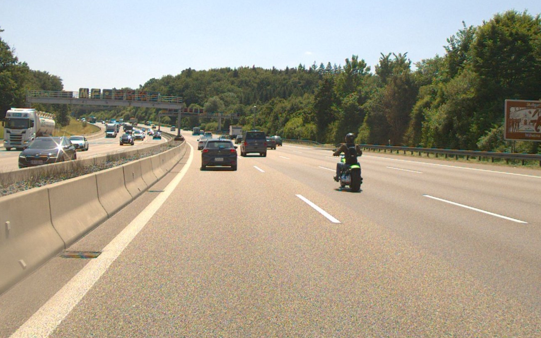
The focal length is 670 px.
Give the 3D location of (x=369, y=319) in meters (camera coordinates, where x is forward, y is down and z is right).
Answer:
(5.77, 1.21, 0.83)

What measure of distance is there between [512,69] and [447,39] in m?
18.8

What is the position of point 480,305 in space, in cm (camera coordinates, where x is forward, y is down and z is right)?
(628, 119, 192)

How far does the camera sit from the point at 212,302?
622 cm

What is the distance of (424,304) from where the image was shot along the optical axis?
630 centimetres

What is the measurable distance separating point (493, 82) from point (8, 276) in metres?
55.2

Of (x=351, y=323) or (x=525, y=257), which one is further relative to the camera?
(x=525, y=257)

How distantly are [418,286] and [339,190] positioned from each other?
40.3 ft

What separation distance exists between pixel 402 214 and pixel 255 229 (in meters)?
3.84

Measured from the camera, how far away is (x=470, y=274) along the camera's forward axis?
25.5 feet

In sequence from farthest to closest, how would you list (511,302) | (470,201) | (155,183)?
(155,183) > (470,201) > (511,302)

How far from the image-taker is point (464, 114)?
204 feet

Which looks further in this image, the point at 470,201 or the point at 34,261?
the point at 470,201

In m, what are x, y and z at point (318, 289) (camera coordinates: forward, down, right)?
(6.82, 1.15, 0.48)

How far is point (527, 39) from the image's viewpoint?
2241 inches

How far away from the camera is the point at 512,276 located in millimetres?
7678

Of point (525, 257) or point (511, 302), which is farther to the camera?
point (525, 257)

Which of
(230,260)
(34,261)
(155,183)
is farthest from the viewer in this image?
(155,183)

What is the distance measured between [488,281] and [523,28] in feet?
178

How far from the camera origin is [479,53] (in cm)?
5914

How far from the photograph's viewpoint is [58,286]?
6.84m

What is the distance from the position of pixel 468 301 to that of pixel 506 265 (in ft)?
7.22

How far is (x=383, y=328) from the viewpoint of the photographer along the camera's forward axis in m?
5.53
